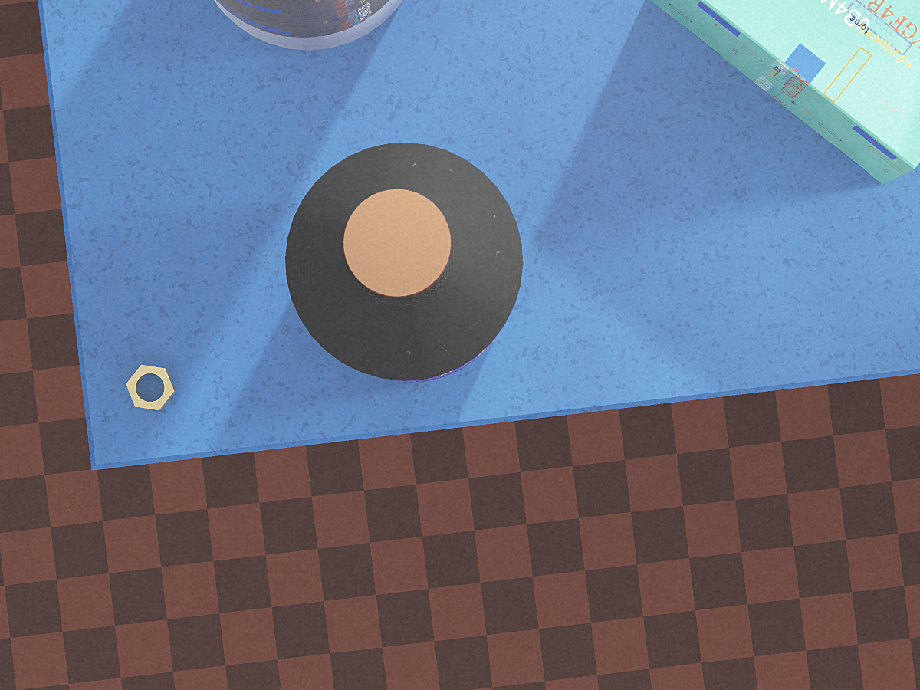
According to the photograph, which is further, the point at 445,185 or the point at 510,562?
the point at 510,562

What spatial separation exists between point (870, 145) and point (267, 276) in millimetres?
235

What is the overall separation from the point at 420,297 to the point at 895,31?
267 mm

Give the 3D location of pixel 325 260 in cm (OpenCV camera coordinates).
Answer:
(-4.1, -2.6, 89.3)

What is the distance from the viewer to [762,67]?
1070 mm

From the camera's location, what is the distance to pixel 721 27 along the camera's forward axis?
1058 millimetres

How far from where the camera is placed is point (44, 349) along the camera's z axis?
192.5 centimetres

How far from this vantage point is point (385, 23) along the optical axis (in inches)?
43.86

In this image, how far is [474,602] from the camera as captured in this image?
6.309ft

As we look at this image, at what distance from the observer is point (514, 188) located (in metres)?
1.113

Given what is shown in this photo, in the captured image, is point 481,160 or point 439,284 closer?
point 439,284

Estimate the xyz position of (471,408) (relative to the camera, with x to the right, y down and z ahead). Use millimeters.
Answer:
(5, 24, 1112)

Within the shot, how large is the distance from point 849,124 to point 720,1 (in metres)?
0.065

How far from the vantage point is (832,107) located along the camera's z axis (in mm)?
1043

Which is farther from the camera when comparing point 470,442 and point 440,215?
point 470,442

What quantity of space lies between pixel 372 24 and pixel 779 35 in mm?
160

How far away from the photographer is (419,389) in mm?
1112
